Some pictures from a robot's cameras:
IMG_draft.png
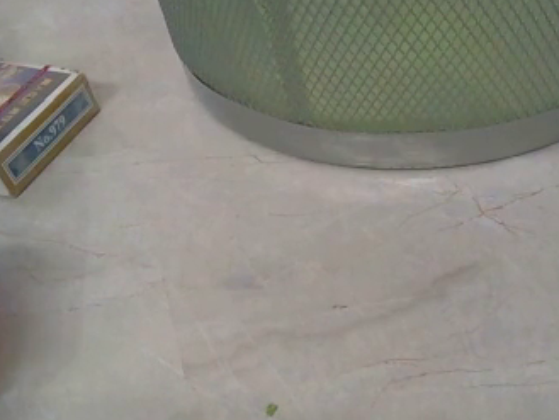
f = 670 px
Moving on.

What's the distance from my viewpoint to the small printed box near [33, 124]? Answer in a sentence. The small printed box near [33, 124] appears at a camera distance of 0.271 m.
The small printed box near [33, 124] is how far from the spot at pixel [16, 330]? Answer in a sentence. The vector from the spot at pixel [16, 330] to the small printed box near [33, 124] has a length of 0.090 m.
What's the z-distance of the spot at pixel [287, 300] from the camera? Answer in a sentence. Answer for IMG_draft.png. The spot at pixel [287, 300] has a depth from the camera of 0.207 m.
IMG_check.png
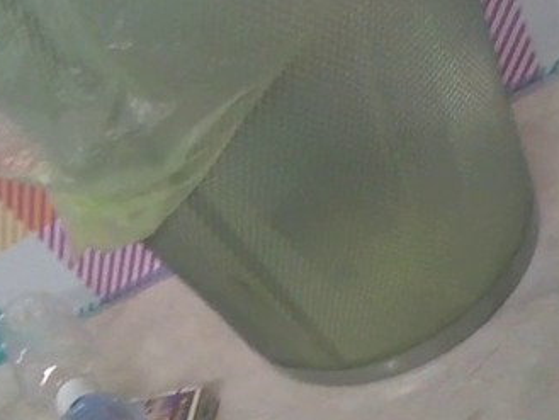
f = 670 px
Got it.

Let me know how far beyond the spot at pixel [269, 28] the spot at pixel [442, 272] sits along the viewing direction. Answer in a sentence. Relative to the spot at pixel [269, 28], the spot at pixel [442, 272] is further back by 0.094 m.
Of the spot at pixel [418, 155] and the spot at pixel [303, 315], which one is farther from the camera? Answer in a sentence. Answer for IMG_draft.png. As for the spot at pixel [303, 315] and the spot at pixel [418, 155], the farther away is the spot at pixel [418, 155].
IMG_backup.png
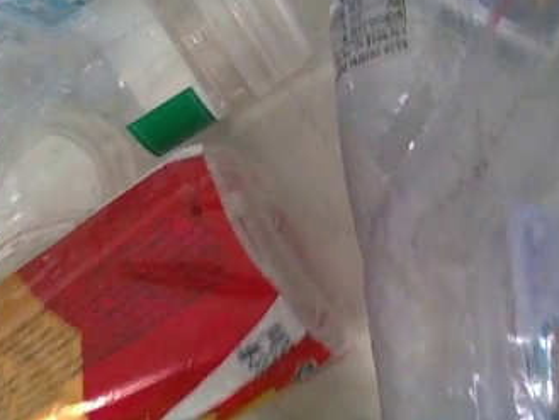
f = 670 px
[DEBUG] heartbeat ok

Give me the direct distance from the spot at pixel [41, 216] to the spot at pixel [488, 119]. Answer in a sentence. The Euclidean distance from the spot at pixel [41, 216] to the spot at pixel [488, 119] measures 0.100 m.
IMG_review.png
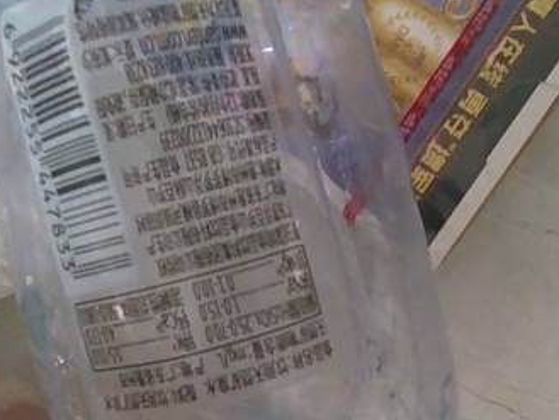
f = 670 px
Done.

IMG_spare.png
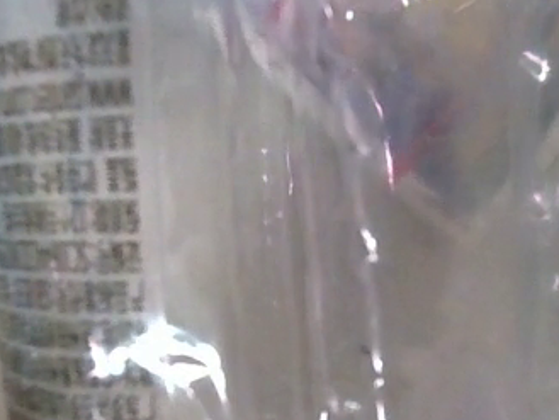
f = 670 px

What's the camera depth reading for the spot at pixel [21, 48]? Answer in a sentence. In this image, the depth of the spot at pixel [21, 48] is roughly 0.057 m.
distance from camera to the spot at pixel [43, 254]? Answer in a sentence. The depth at the spot at pixel [43, 254] is 0.057 m.
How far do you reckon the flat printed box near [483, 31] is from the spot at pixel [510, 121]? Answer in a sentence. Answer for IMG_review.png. The spot at pixel [510, 121] lies at a distance from the flat printed box near [483, 31] of about 0.016 m.
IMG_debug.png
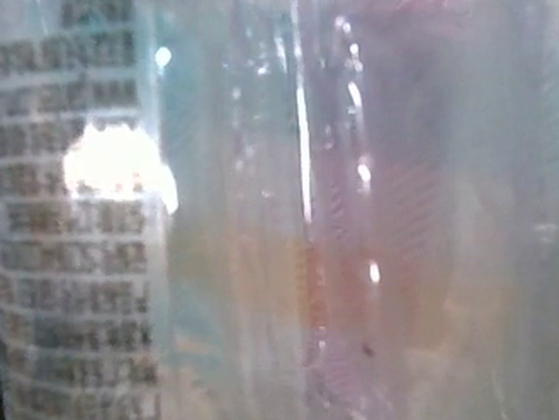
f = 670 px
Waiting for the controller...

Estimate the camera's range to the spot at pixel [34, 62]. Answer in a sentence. The range from the camera to the spot at pixel [34, 62] is 0.039 m.
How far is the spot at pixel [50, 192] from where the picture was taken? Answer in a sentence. The spot at pixel [50, 192] lies at roughly 0.039 m from the camera.
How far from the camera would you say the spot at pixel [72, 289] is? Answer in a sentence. The spot at pixel [72, 289] has a depth from the camera of 0.039 m.
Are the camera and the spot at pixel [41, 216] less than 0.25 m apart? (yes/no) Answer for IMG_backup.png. yes
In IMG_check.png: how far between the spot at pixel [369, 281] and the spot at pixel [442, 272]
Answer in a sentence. Measured point to point, the spot at pixel [369, 281] and the spot at pixel [442, 272] are 0.040 m apart.
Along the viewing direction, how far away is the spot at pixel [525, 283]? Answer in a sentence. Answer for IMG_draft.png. The spot at pixel [525, 283] is at a depth of 0.196 m.
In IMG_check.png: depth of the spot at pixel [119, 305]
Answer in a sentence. From where the picture was taken, the spot at pixel [119, 305] is about 0.590 m away.
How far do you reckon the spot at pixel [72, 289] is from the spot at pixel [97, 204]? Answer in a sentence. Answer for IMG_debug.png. In the real scene, the spot at pixel [72, 289] and the spot at pixel [97, 204] are separated by 0.005 m, point to point.
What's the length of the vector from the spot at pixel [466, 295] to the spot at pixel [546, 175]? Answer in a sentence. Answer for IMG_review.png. The real-world distance between the spot at pixel [466, 295] and the spot at pixel [546, 175] is approximately 0.028 m.
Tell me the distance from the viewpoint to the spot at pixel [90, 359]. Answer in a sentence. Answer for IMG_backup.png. The camera's distance to the spot at pixel [90, 359] comes out to 0.136 m.
